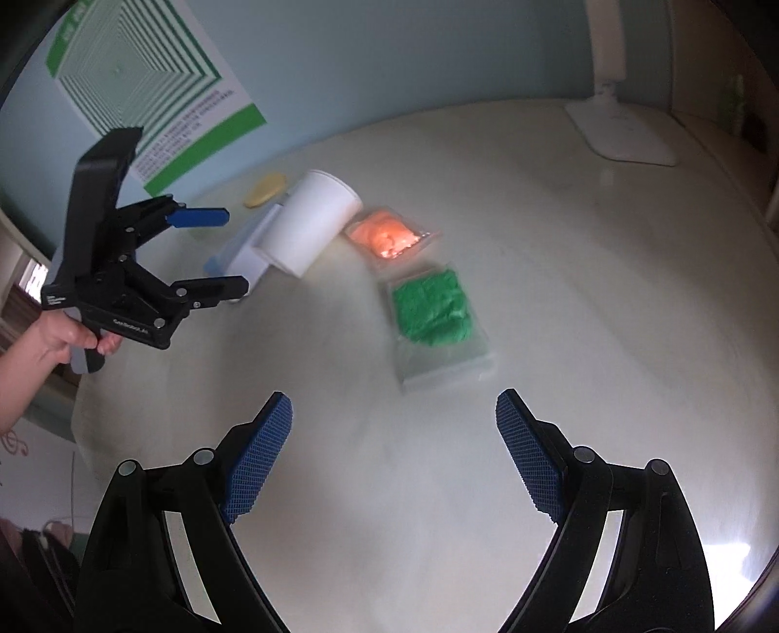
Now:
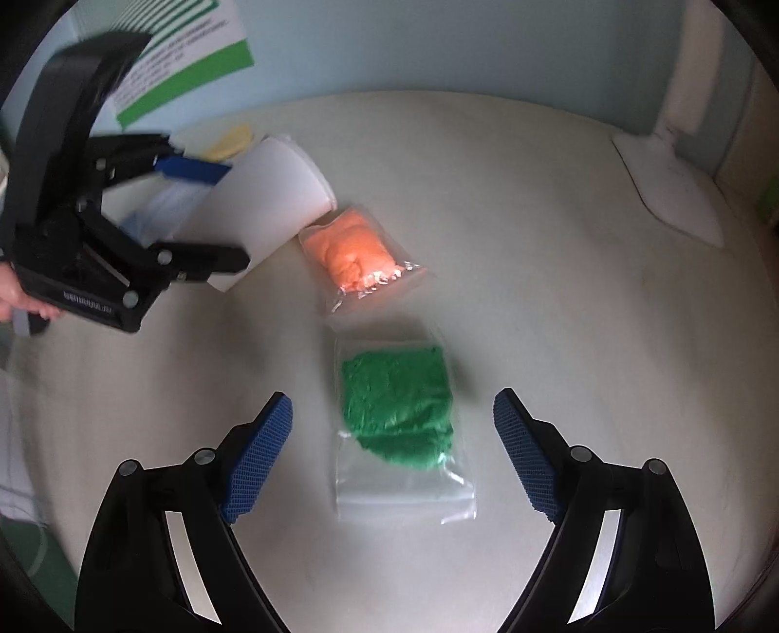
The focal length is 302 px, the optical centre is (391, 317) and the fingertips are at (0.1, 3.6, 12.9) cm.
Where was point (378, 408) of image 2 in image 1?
[420, 312]
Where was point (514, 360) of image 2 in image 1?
[505, 270]
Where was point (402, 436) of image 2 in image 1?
[438, 325]
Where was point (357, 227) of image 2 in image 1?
[385, 218]
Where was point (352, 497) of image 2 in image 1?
[413, 378]
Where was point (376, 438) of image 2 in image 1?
[422, 332]
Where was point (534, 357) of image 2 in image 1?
[518, 267]
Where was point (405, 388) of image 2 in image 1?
[434, 294]
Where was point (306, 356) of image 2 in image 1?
[368, 303]
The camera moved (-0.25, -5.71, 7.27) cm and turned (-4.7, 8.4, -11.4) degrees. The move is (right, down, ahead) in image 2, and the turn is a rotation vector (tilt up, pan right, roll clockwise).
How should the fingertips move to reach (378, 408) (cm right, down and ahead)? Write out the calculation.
Same point in image 1: (420, 312)
Lens distortion: small
Corrected for the turn = (420, 312) rotated by (4.7, -8.4, 11.4) degrees = (379, 289)
Disparity in y = 289 - 408 = -119 px
Pixels from centre = 289 - 317 = -28 px
Depth = (focal length * move down - pixels from centre * move ahead) / disparity = (302 * (-5.71) - (-28) * 7.27) / (-119) = (-1724.42 - (-203.56)) / (-119) = -1520.86 / (-119) = 12.8 cm
Right of the camera: about -0.6 cm
Down from the camera: about 4.0 cm
From the fingertips = (right, down, depth) - fingertips = (-0.6, 4.0, 12.8) - (0.1, 3.6, 12.9) = (-0.7, 0.4, -0.1) cm
Would closing now pinch that exact spot? yes
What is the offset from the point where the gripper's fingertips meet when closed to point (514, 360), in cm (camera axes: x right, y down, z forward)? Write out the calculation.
Same point in image 1: (505, 270)
Lens distortion: small
Corrected for the turn = (505, 270) rotated by (4.7, -8.4, 11.4) degrees = (467, 266)
Disparity in y = 266 - 360 = -94 px
Pixels from centre = 266 - 317 = -51 px
Depth = (focal length * move down - pixels from centre * move ahead) / disparity = (302 * (-5.71) - (-51) * 7.27) / (-94) = (-1724.42 - (-370.77)) / (-94) = -1353.65 / (-94) = 14.4 cm
Right of the camera: about 6.3 cm
Down from the camera: about 2.2 cm
From the fingertips = (right, down, depth) - fingertips = (6.3, 2.2, 14.4) - (0.1, 3.6, 12.9) = (6.2, -1.4, 1.5) cm
Would closing now pinch that exact spot? no
